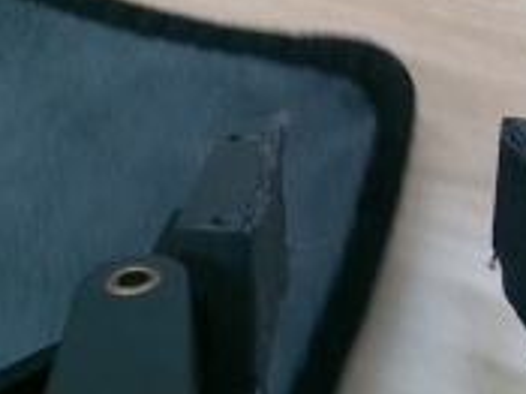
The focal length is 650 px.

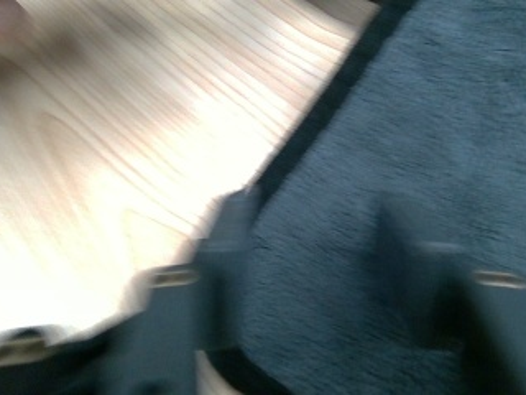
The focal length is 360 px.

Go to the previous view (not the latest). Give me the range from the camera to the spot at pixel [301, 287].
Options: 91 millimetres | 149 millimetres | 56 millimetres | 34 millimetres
149 millimetres
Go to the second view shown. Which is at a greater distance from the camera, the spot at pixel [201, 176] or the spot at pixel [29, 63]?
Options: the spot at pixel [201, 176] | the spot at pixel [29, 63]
the spot at pixel [29, 63]
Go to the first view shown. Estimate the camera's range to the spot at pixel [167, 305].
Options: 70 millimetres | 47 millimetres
70 millimetres
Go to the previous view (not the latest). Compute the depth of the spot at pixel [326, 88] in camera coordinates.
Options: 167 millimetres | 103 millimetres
167 millimetres
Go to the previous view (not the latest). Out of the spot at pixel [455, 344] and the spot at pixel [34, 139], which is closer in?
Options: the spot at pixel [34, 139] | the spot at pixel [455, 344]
the spot at pixel [455, 344]
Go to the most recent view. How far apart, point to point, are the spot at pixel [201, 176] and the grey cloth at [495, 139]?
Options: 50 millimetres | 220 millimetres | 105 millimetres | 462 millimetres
105 millimetres
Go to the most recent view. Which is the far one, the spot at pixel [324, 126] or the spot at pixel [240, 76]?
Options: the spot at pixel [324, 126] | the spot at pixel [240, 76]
the spot at pixel [240, 76]
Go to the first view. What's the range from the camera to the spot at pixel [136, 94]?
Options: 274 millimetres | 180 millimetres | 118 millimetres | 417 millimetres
180 millimetres
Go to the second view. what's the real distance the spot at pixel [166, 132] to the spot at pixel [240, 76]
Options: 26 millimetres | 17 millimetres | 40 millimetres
40 millimetres
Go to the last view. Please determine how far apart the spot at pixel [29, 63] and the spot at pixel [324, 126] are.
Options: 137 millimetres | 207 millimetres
137 millimetres
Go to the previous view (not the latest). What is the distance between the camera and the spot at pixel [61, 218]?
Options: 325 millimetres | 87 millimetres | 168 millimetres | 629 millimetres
168 millimetres
